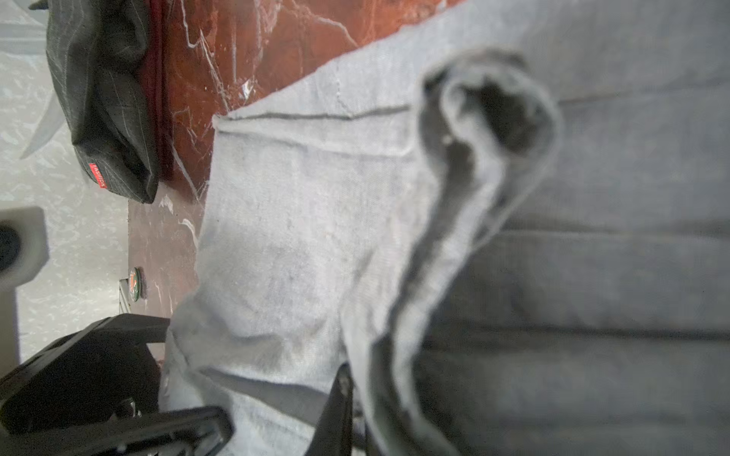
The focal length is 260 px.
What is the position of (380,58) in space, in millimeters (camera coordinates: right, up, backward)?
(8, 51, -82)

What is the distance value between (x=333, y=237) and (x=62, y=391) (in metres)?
0.149

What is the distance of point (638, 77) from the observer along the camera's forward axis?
4.9 cm

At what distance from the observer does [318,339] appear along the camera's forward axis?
3.80 inches

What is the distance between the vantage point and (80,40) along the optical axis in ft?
0.650

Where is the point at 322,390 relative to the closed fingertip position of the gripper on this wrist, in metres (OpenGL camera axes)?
(-0.012, -0.008, -0.005)

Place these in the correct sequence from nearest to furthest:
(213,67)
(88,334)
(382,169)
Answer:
(382,169), (88,334), (213,67)

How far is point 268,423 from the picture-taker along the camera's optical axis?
0.336ft

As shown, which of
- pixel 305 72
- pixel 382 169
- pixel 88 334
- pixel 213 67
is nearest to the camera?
pixel 382 169

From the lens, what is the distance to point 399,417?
75mm

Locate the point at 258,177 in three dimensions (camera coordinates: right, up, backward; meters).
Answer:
(-0.048, 0.024, -0.127)

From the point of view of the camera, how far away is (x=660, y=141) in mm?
48

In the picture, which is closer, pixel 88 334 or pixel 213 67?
pixel 88 334

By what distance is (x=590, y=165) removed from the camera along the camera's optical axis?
2.12 inches

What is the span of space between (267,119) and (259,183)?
29 millimetres

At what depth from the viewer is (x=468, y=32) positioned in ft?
0.214

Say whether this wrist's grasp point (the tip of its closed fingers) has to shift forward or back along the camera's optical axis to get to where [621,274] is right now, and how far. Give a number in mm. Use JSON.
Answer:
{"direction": "back", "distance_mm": 42}

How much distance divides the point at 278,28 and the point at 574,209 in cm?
14.6

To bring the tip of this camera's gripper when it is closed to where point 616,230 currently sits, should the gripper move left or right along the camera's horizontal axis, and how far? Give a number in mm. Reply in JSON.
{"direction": "right", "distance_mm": 55}

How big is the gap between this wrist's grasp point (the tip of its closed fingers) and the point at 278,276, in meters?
0.049

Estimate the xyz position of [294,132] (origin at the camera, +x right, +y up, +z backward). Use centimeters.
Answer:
(-2.6, 3.9, -10.9)

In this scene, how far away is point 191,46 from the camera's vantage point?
20.9cm

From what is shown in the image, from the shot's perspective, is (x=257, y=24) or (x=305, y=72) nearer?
(x=305, y=72)

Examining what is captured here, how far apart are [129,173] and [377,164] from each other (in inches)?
10.55

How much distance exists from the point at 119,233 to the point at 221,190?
0.509m

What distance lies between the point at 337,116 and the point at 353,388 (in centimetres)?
8.8

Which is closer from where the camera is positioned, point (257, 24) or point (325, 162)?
point (325, 162)
